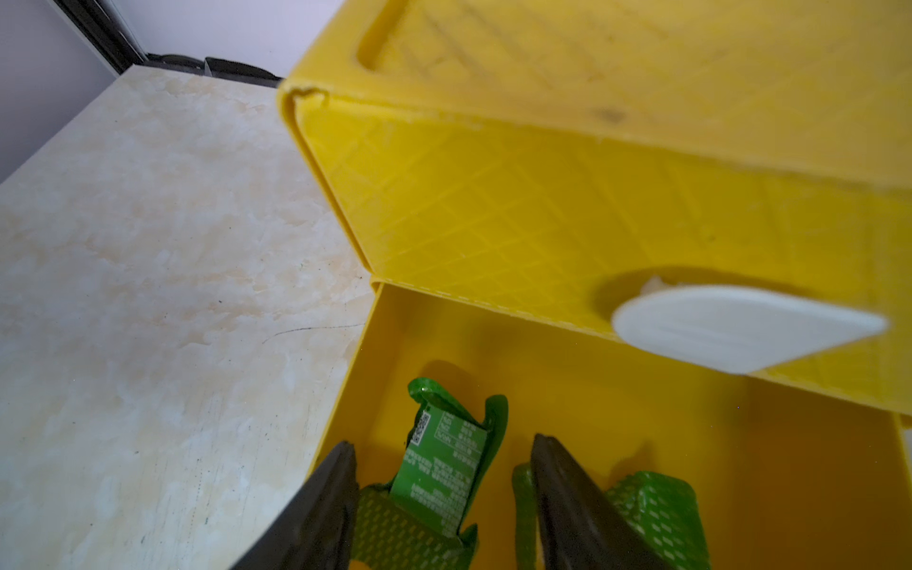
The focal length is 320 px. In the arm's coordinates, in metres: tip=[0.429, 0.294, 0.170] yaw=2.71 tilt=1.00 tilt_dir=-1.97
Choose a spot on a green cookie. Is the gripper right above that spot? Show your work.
Green cookie: at (444, 473)
Where the gripper would land: (453, 463)
Gap right in the image ≈ -0.004 m
Gap up in the image ≈ -0.004 m
Image right, in the arm's axes = (cos(yaw), sin(yaw)) = (cos(2.71), sin(2.71)) = (-0.908, 0.418)
Image up, in the arm's axes = (-sin(yaw), cos(yaw)) = (-0.418, -0.908)
Move = gap right × image right + gap up × image up = -0.004 × (-0.908, 0.418) + (-0.004) × (-0.418, -0.908) = (0.005, 0.002) m
Target = tip + move = (0.429, 0.294) + (0.005, 0.002) = (0.434, 0.296) m
Length of the move = √(0.005² + 0.002²) = 0.005 m
Lined up (within 0.02 m)? 0.005 < 0.02, so yes
